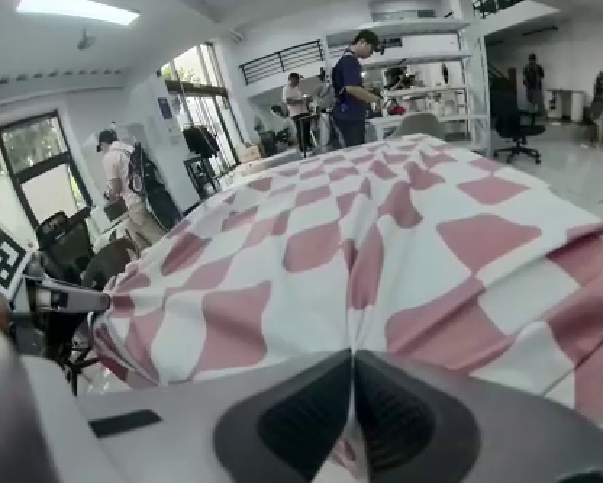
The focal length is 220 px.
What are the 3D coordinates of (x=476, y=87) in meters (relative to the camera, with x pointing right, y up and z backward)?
(2.335, 2.274, -2.073)

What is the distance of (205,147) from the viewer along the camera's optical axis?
4.740 meters

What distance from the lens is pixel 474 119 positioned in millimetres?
2298

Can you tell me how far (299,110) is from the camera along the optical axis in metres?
3.927

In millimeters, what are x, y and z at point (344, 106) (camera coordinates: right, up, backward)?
(338, 1242, -1798)

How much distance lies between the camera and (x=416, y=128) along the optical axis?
1309 mm

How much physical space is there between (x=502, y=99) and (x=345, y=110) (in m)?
2.204

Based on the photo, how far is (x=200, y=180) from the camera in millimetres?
4631

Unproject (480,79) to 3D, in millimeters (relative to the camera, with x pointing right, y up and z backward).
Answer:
(2329, 2352, -1952)

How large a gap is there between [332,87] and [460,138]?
258.4 centimetres

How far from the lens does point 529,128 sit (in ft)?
5.101

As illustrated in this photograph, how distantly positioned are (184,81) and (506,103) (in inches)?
265.48

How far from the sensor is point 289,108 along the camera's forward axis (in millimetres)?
3910

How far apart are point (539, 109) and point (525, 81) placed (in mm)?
694

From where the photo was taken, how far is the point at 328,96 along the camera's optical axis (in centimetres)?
181.0

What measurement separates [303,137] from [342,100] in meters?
2.340

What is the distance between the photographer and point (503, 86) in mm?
1703
